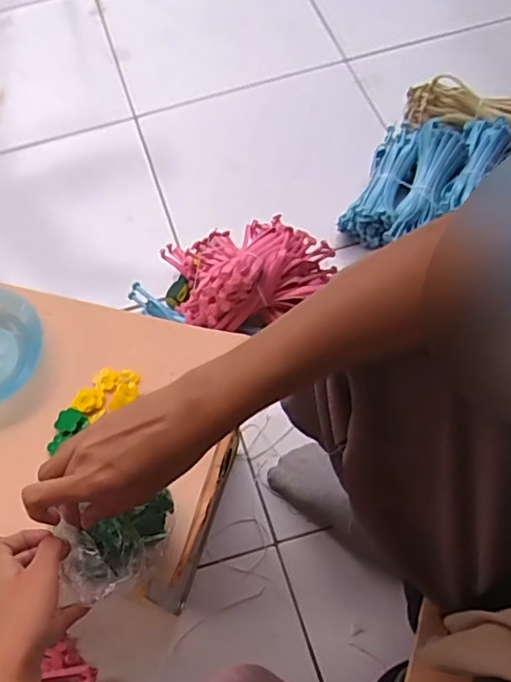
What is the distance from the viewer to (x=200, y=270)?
0.818 metres

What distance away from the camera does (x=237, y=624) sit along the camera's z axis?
62.1 centimetres

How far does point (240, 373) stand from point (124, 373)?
20.5 centimetres

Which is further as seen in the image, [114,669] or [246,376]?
[114,669]

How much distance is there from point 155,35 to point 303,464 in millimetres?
979

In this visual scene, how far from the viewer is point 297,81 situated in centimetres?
106.7

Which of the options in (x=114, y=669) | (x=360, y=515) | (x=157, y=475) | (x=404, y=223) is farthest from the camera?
(x=404, y=223)

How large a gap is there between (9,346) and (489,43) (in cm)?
103.0

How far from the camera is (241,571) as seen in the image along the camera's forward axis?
0.651 meters

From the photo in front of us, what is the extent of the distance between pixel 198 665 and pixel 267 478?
0.785 ft

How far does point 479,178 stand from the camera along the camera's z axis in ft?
2.945

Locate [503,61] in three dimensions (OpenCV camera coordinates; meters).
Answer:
(0.442, -0.485, 1.166)

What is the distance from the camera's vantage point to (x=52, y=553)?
32.3 centimetres

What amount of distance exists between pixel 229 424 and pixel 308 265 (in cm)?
46.9

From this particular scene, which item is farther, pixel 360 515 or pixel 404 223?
pixel 404 223

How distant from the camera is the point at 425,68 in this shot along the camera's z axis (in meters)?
1.165

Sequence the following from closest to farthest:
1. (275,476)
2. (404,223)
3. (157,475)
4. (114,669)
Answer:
(157,475) < (114,669) < (275,476) < (404,223)

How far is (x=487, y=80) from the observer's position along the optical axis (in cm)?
120.7

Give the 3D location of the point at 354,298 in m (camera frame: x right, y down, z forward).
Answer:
(0.058, -0.021, 0.352)

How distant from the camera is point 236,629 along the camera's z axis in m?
0.619

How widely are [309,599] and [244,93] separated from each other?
0.862 meters

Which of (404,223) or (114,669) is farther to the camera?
(404,223)

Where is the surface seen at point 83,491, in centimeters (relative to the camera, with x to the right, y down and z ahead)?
(-10.5, 9.3, 32.7)
